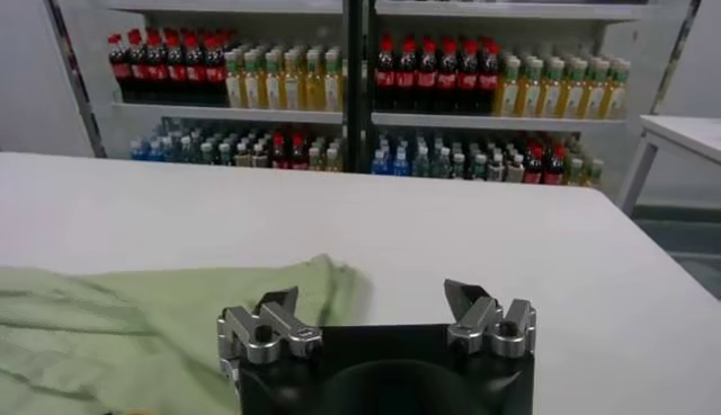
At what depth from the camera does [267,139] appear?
1.533 metres

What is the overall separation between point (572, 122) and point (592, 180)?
0.838 ft

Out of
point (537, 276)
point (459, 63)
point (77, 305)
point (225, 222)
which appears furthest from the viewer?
point (459, 63)

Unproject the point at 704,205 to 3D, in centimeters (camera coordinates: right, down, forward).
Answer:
(189.5, -3.4, 206.4)

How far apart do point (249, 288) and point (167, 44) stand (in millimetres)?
1286

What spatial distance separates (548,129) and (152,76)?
4.727 feet

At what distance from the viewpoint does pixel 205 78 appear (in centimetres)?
135.7

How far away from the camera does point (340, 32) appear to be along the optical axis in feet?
4.882

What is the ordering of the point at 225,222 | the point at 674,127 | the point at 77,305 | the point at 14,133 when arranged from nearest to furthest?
1. the point at 77,305
2. the point at 225,222
3. the point at 674,127
4. the point at 14,133

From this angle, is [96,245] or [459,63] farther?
[459,63]

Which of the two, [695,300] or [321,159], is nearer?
[695,300]

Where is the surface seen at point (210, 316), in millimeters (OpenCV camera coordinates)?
(-160, 108, 385)

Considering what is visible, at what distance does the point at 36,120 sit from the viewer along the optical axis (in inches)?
84.38

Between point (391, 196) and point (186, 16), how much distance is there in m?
1.410

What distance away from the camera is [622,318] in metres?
0.395

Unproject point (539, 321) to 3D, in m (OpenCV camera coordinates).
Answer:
(0.183, 0.115, 0.389)

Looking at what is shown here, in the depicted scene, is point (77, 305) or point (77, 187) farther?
point (77, 187)

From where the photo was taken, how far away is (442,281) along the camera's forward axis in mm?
443

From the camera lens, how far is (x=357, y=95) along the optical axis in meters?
1.240

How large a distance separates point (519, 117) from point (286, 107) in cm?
84.5

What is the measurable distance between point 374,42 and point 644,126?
88.1 cm

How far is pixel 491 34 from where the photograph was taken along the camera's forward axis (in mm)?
1482

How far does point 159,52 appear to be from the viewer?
133.9 centimetres
